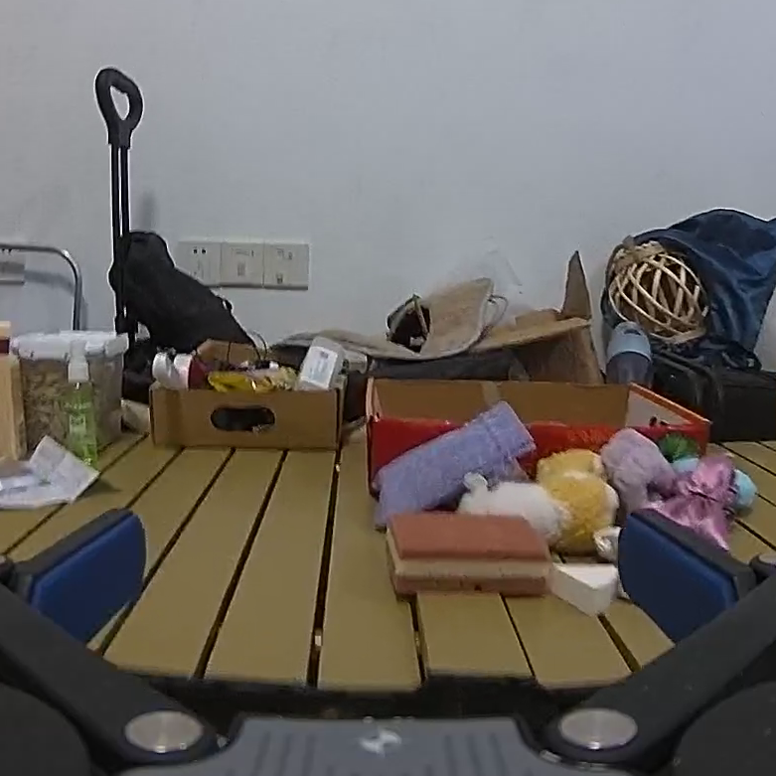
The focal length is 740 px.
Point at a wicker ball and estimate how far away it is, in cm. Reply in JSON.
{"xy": [655, 291], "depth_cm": 128.5}
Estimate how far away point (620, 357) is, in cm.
106.0
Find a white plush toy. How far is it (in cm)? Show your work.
Location: (528, 502)
Opposite edges: (466, 486), (564, 521)
Span in the image = √((564 - 466)² + (521 - 486)²) = 104 px
Actual span ≈ 7.9 cm
Distance from the camera = focal length × actual span / span in the image = 740 × 7.9 / 104 = 56.2 cm
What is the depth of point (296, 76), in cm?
139.2
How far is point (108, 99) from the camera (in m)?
1.08
